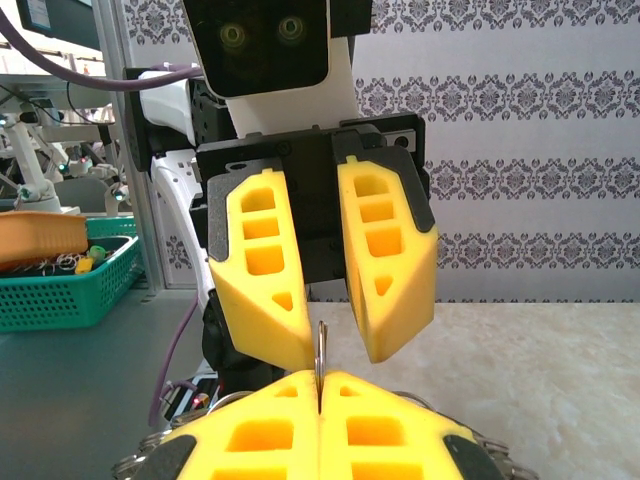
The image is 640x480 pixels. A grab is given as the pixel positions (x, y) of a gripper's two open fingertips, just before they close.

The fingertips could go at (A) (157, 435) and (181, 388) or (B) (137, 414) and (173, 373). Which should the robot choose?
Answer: B

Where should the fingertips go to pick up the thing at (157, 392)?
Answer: [[139, 420], [175, 370]]

